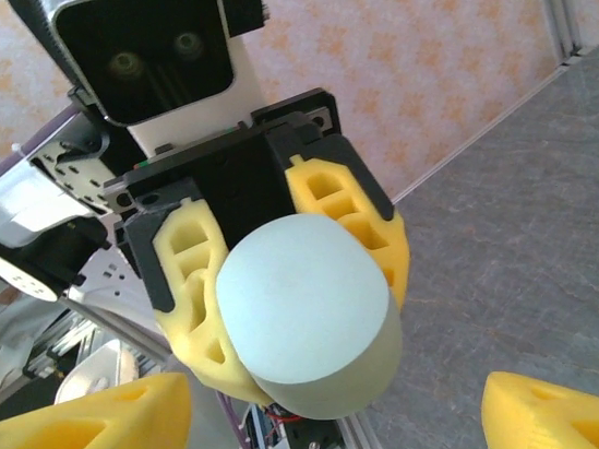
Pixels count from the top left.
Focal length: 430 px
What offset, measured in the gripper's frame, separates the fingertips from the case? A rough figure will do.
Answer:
Left 8 millimetres, up 15 millimetres and forward 13 millimetres
